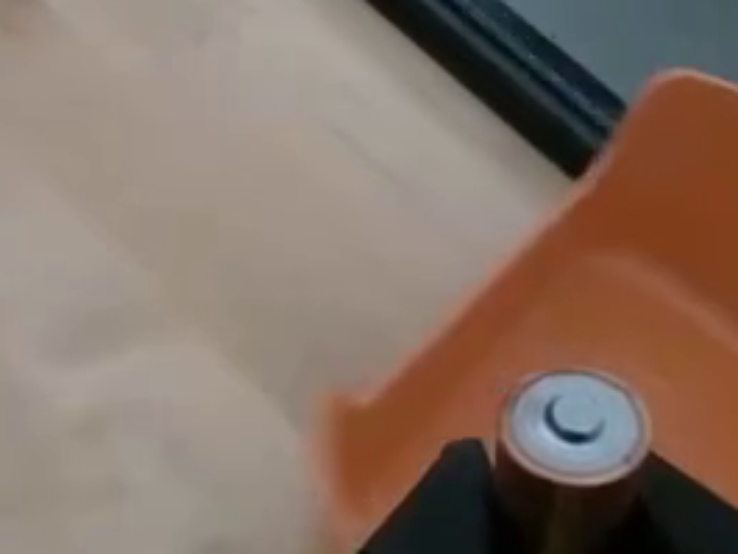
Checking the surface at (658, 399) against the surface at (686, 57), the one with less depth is the surface at (658, 399).
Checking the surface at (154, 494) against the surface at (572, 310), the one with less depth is the surface at (154, 494).
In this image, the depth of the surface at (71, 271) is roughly 28.2 cm.
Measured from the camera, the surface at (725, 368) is 31.2 cm away.
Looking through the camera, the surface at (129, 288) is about 28.3 cm away.
